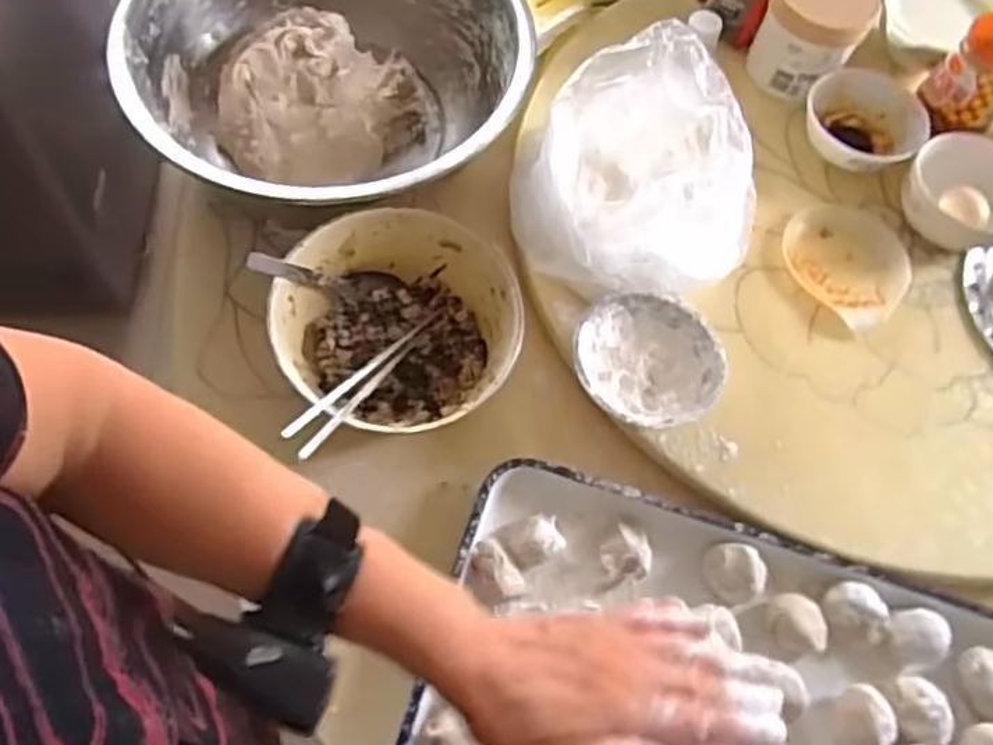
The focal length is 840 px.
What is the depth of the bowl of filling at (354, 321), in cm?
70.4
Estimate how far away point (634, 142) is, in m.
0.642
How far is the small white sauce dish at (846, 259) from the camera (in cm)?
76.8
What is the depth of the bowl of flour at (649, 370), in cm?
69.3
